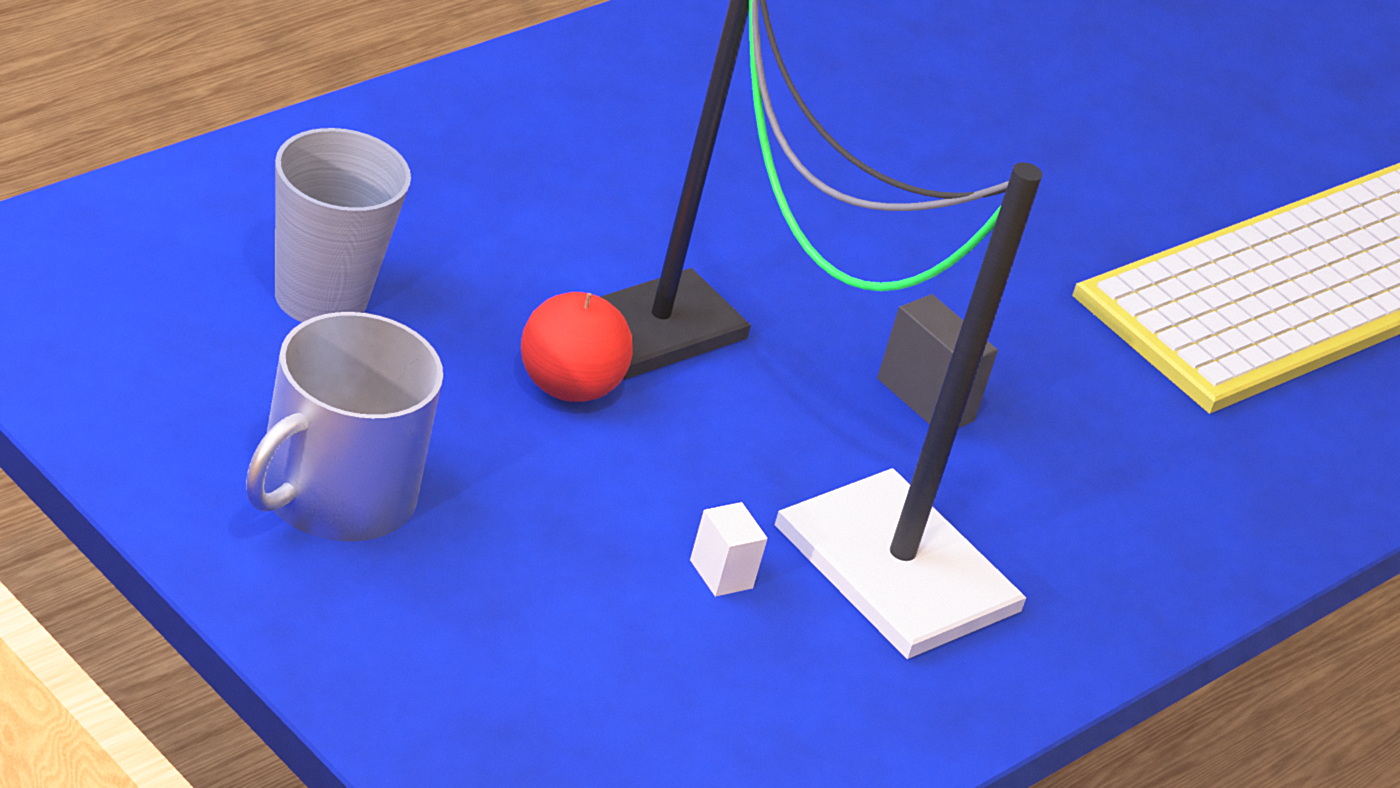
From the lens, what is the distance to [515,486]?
2022 mm

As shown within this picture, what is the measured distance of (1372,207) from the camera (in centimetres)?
240.4

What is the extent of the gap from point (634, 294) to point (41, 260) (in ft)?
1.19

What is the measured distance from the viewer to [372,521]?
195.3 centimetres

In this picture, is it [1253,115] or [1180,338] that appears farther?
[1253,115]

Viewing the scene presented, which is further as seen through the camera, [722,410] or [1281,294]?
[1281,294]

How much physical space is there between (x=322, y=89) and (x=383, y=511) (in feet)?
4.82

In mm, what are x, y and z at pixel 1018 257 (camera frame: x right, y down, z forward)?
(211, -90, 2301)

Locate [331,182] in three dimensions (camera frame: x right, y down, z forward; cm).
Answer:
(-22.3, -12.8, 210.3)

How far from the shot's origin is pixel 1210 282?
7.537ft

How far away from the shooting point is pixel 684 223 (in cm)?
210.0

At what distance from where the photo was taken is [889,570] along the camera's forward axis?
2.01 meters

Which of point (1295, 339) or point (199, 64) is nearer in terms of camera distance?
point (1295, 339)

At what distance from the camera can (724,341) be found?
2.16 m

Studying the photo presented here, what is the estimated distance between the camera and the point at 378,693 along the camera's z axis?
6.137 ft

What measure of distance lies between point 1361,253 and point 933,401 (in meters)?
0.39

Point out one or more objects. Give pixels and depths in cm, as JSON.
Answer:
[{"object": "mug", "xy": [340, 450], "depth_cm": 191.4}, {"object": "box", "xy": [928, 357], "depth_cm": 212.7}]

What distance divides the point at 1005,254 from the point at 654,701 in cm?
31.2
